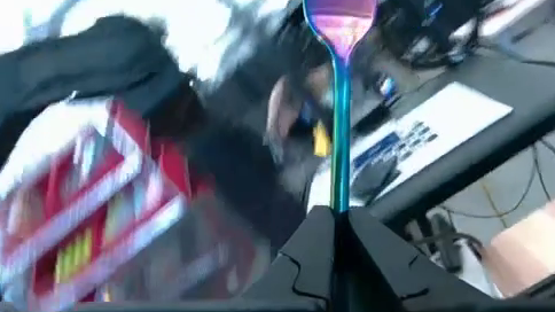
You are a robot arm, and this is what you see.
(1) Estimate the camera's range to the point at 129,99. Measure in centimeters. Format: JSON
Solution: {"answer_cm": 24.9}
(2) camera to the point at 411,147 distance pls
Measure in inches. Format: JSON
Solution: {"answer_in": 26.9}
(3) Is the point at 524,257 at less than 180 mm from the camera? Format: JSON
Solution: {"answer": false}
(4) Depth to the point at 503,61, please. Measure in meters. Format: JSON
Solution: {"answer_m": 0.697}
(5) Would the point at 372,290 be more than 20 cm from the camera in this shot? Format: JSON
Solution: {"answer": false}
